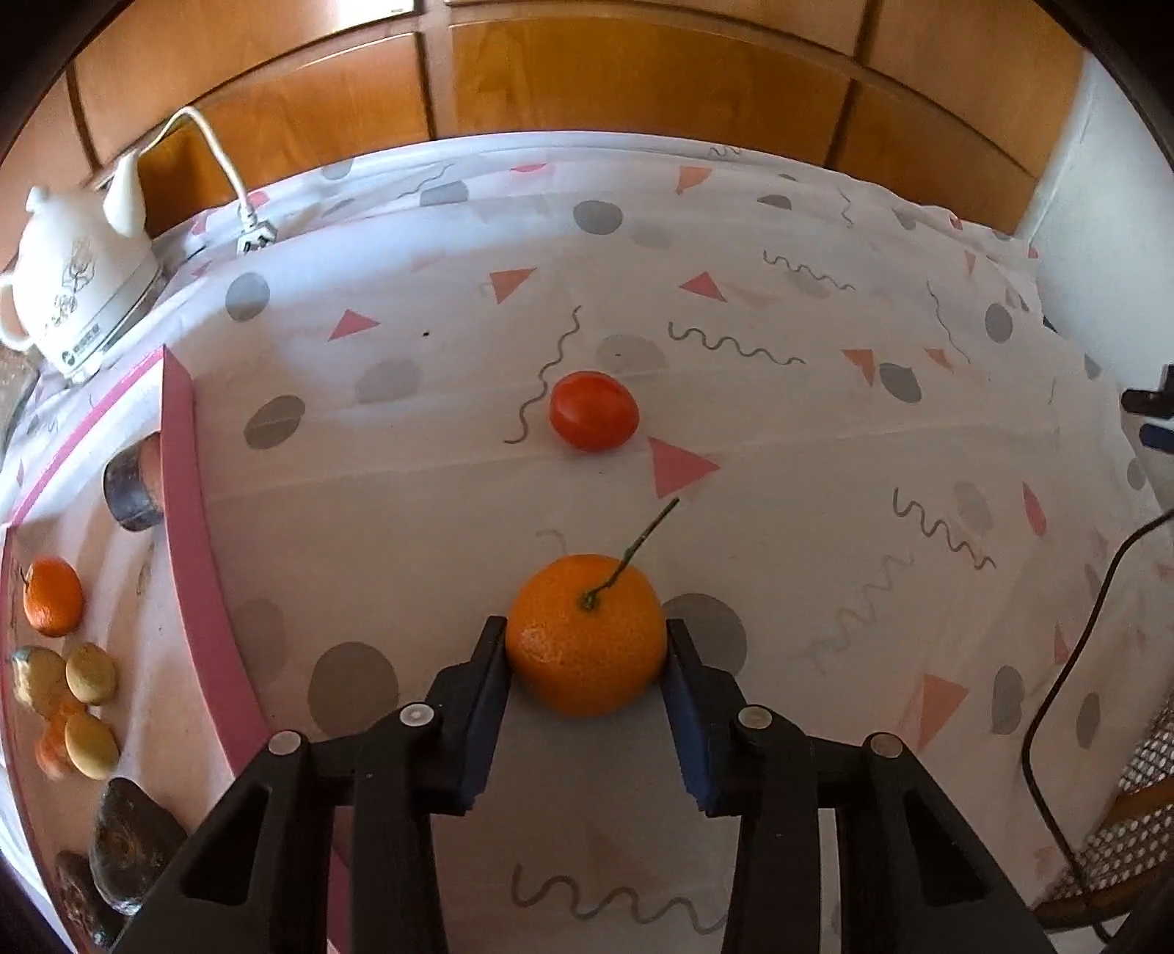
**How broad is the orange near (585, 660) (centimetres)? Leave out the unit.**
3.8

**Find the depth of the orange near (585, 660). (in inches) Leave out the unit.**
3.7

